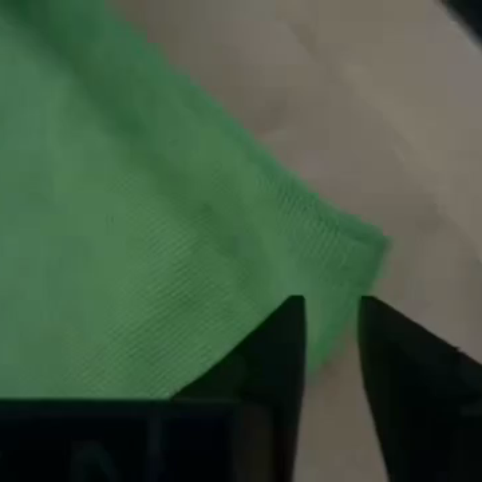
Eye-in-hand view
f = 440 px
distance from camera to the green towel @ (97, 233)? It's roughly 14.3 cm from the lens.
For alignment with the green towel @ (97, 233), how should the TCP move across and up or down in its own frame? It needs 7.8 cm to the left and 1.0 cm up.
